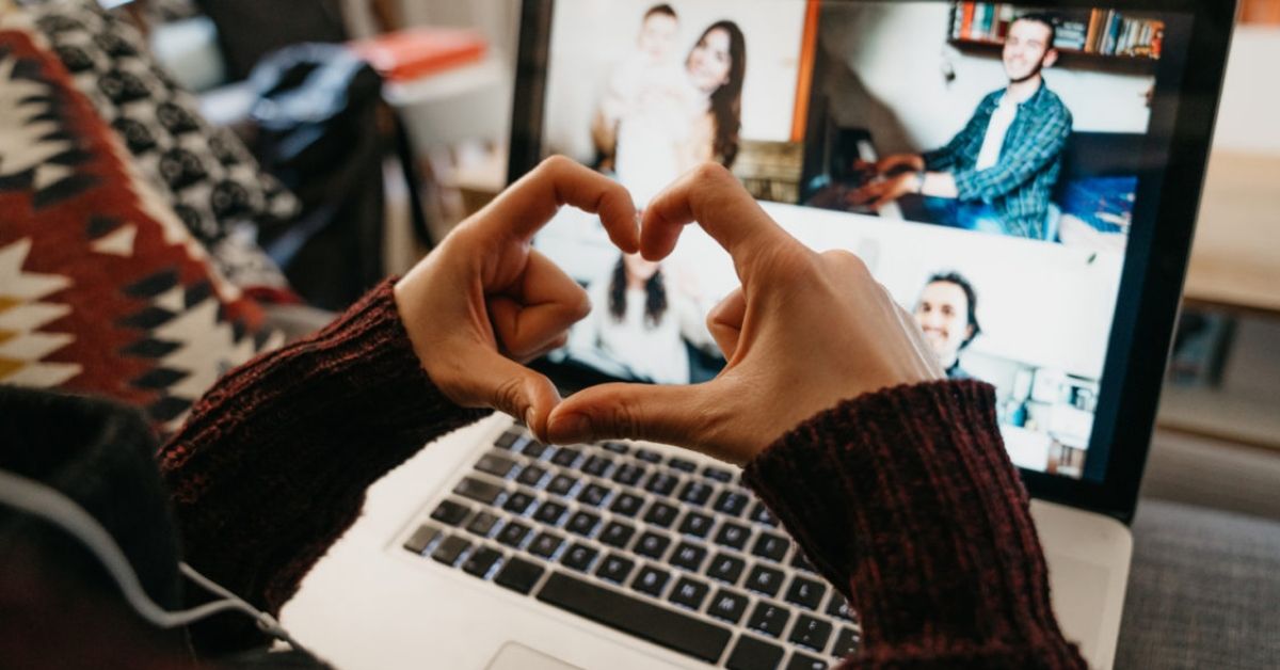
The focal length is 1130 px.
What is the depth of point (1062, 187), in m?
0.515
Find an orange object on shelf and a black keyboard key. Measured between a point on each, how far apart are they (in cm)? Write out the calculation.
Orange object on shelf: at (421, 51), depth ~ 181.9 cm
Black keyboard key: at (638, 617), depth ~ 51.4 cm
Difference across the image ~ 68.0 cm
Depth difference = 181.9 - 51.4 = 130.5 cm
Total distance = sqrt(difference across the image**2 + depth difference**2) = sqrt(68.0**2 + 130.5**2) = 147.2 cm
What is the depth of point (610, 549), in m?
0.550
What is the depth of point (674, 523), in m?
0.563
